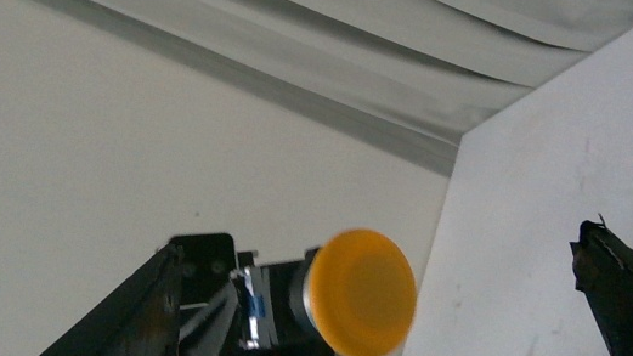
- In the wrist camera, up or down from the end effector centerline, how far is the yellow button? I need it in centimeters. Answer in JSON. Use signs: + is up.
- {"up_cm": -2.2}
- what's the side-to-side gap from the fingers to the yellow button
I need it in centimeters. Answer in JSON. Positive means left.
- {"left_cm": -0.2}
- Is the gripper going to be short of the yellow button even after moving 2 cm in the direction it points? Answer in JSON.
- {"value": false}
